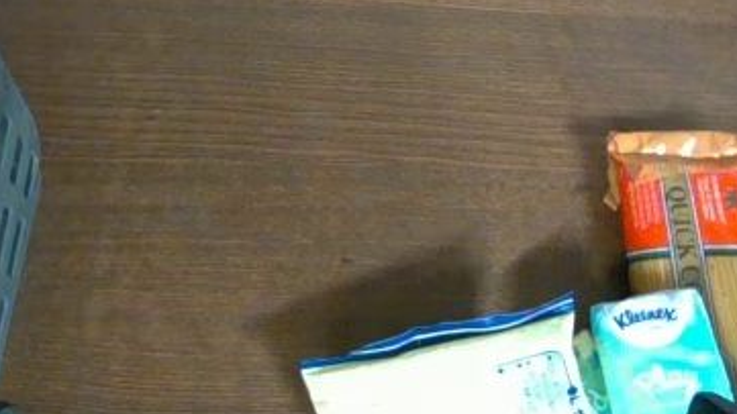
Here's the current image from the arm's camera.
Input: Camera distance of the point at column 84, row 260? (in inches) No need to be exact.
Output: About 14 inches.
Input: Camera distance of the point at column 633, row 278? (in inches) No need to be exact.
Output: About 14 inches.
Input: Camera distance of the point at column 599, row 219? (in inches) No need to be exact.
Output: About 15 inches.
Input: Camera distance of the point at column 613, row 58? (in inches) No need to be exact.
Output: About 17 inches.
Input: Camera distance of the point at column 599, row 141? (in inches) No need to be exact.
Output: About 16 inches.
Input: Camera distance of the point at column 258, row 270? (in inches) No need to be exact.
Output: About 14 inches.
